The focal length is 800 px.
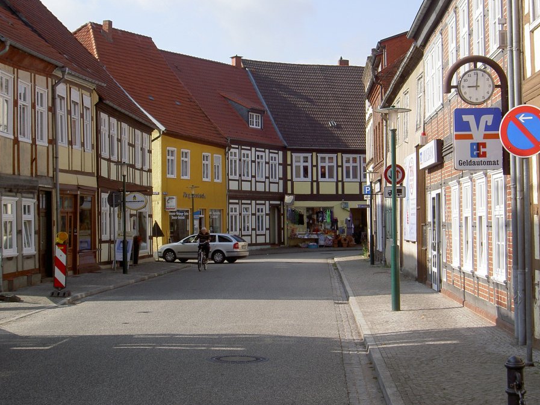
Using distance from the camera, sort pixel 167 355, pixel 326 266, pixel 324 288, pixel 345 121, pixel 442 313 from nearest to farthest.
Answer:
1. pixel 167 355
2. pixel 442 313
3. pixel 324 288
4. pixel 326 266
5. pixel 345 121

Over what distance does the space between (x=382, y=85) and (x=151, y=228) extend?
12.3 meters

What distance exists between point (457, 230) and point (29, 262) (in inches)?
441

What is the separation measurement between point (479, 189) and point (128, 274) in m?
15.5

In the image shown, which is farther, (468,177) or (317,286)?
(317,286)

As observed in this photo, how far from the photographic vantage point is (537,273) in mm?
10000

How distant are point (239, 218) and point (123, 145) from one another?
1809 cm

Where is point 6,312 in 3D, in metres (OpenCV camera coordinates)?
(-4.99, 2.09, 15.17)

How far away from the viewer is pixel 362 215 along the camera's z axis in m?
59.3

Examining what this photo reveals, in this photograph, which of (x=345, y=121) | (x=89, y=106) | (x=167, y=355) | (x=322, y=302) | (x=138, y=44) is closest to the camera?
(x=167, y=355)

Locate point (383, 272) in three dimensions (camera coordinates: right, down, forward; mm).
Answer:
(3741, 2295, 26473)

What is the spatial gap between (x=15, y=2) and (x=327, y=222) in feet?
114

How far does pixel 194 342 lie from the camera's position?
36.9 feet

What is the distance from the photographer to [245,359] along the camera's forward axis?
9884 millimetres

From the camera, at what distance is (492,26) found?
12272mm

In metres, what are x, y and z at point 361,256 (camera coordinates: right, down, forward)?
(4.57, 2.71, 40.19)

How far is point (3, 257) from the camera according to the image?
19.0 metres

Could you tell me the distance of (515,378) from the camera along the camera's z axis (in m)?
4.87

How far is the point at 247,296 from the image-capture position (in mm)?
18590

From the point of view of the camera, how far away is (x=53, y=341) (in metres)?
11.4

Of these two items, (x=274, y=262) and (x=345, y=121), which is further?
(x=345, y=121)

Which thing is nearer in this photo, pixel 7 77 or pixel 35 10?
pixel 7 77

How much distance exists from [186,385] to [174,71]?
4274cm
